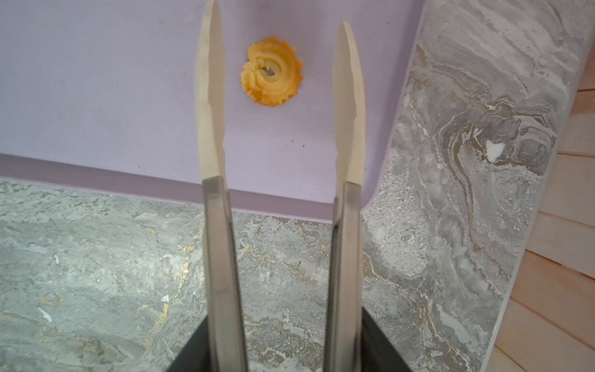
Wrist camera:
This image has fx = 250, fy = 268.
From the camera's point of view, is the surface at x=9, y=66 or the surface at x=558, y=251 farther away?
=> The surface at x=558, y=251, I'd say.
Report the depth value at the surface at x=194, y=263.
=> 191 mm.
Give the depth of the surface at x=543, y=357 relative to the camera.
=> Its depth is about 308 mm.
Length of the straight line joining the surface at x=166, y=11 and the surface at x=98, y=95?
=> Estimated: 64 mm.
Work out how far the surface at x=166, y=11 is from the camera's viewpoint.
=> It's about 147 mm away.
